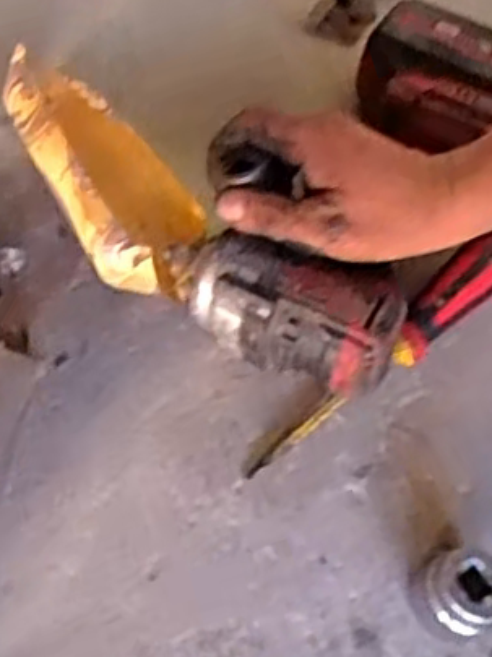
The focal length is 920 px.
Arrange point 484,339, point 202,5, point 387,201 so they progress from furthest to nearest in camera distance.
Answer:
1. point 202,5
2. point 484,339
3. point 387,201

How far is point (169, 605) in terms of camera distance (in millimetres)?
497

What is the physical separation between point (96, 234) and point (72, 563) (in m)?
0.18

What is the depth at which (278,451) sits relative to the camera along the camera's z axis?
1.770 ft

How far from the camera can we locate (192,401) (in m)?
0.55

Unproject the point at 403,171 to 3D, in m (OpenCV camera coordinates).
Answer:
(0.083, -0.085, 0.498)

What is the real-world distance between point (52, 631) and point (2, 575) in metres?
0.04

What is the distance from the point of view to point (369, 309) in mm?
497

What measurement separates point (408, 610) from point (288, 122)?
0.847 feet

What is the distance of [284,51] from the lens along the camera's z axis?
2.253 ft

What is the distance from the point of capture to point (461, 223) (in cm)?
50.0

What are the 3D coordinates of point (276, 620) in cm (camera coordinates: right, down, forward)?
(1.3, 14.5, 50.3)

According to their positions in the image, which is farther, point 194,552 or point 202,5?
point 202,5

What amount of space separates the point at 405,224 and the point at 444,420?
0.13 m

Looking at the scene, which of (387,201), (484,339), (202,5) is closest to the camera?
(387,201)

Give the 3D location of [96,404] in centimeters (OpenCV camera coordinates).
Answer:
(-8.6, 4.3, 53.5)

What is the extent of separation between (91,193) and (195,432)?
0.15 m

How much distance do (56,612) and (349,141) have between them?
0.29m

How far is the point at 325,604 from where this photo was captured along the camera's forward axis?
51.0 centimetres

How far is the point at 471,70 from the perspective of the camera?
1.933ft

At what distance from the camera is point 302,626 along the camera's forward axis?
1.654ft

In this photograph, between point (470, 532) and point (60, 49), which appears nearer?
point (470, 532)
